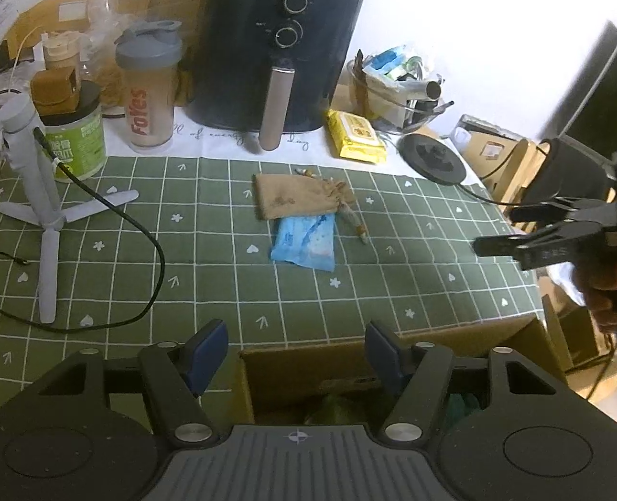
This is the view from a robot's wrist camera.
does the camera sit more than 70 cm from the spot at column 252, row 12
Return a boolean. Answer: false
Which of the two, the white tripod seen at column 37, row 195 or the green checked tablecloth seen at column 205, row 233, is further from the camera? Tell me briefly. Answer: the green checked tablecloth
Which has the larger depth value, the tan drawstring pouch seen at column 295, row 200 or the cardboard box seen at column 348, row 367? Tell me briefly. Answer: Looks like the tan drawstring pouch.
